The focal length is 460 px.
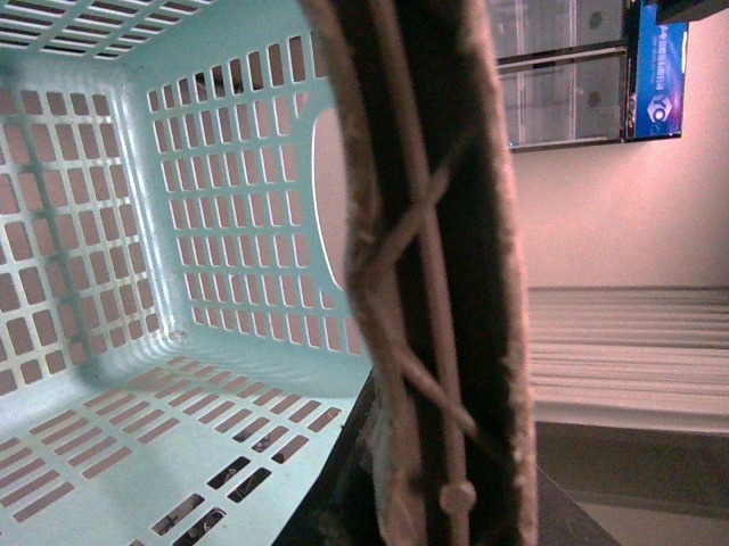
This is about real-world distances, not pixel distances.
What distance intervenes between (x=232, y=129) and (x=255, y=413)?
178mm

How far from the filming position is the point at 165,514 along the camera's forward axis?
0.22 meters

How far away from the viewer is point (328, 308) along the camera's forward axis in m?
0.30

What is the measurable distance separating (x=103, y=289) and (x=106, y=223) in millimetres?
46

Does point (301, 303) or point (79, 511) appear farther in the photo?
point (301, 303)

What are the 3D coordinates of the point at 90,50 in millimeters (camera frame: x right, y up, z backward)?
(-165, 138, -272)

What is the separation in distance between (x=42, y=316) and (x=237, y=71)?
0.640ft

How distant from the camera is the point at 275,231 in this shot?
29.8cm

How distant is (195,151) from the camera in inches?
12.04

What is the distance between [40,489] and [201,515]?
9.1cm

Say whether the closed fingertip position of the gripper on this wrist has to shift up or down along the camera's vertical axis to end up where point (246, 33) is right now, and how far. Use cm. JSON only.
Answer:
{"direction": "up", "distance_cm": 16.1}

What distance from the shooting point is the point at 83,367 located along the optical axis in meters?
0.30

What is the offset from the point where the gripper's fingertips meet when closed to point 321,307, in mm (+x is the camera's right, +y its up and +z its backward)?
(-37, 2, -201)

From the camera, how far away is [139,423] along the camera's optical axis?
0.910 feet

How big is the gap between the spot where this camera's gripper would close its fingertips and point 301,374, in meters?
0.21

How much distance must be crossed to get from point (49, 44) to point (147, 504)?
25.8 cm

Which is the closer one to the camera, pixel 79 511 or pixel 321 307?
pixel 79 511

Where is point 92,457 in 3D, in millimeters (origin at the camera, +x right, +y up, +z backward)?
(-152, -100, -252)

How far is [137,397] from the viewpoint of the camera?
30.1 cm

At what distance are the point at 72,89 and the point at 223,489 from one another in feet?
0.85

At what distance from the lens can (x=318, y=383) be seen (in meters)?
0.29

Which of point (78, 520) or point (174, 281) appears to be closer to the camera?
point (78, 520)

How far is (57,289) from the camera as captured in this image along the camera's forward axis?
28.7cm

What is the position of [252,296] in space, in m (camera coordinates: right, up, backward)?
(-0.080, -0.012, -0.326)
